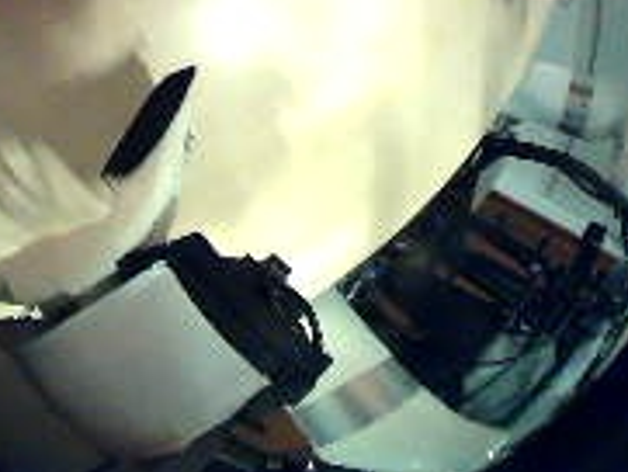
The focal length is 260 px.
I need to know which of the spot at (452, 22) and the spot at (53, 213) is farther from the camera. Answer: the spot at (452, 22)
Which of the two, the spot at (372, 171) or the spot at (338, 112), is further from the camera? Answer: the spot at (372, 171)
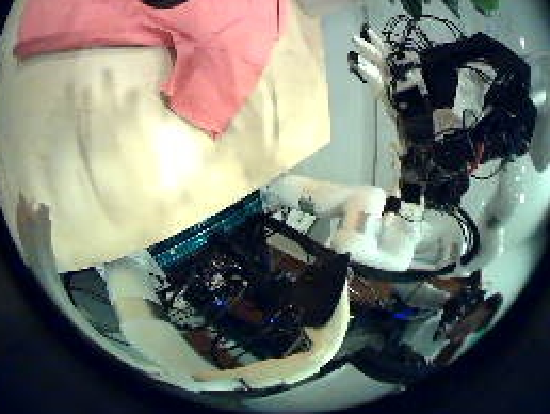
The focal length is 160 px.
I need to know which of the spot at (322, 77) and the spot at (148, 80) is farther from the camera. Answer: the spot at (322, 77)
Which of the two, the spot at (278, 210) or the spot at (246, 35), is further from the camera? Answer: the spot at (278, 210)
